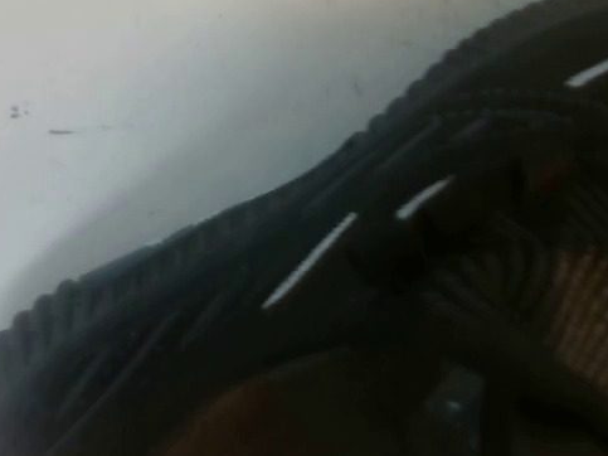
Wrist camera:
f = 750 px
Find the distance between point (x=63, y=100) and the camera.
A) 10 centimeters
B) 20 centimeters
B
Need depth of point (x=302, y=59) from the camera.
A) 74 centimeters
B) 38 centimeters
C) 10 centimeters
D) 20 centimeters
D
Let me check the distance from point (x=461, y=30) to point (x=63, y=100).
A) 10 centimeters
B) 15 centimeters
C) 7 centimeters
A
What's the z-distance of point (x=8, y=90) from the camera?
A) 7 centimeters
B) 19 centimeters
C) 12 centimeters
B
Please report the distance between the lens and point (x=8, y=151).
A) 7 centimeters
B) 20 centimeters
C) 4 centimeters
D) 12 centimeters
B
